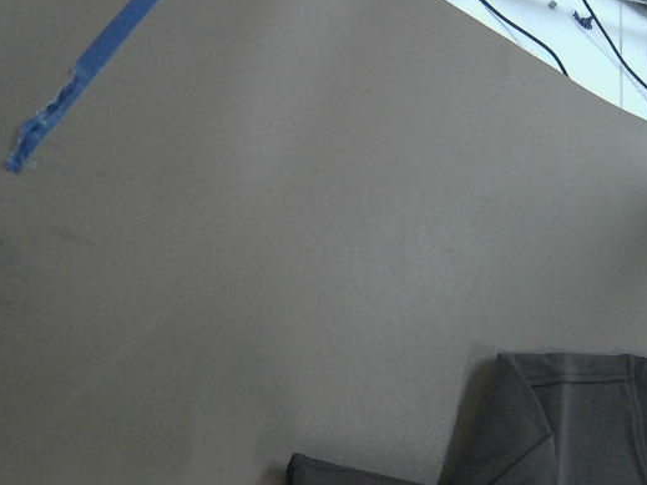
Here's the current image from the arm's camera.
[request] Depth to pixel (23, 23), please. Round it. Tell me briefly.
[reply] The range from the camera to pixel (23, 23) is 25 cm.
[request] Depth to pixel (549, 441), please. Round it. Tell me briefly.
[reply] The range from the camera to pixel (549, 441) is 26 cm.
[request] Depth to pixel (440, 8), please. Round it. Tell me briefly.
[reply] The range from the camera to pixel (440, 8) is 38 cm.
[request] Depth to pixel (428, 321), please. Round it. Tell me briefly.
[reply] The range from the camera to pixel (428, 321) is 27 cm.
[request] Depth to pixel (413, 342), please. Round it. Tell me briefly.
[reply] The range from the camera to pixel (413, 342) is 26 cm.
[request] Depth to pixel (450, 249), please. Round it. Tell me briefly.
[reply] The range from the camera to pixel (450, 249) is 29 cm.
